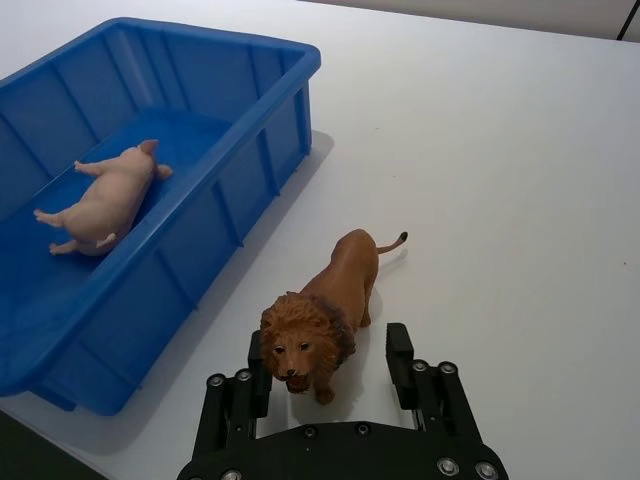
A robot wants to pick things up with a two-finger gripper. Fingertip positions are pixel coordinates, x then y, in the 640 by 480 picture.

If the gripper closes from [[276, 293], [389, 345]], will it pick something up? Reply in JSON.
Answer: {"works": true}

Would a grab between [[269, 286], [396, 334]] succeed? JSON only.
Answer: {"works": true}

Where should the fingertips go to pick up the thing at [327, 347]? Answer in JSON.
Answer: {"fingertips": [[280, 287], [392, 336]]}

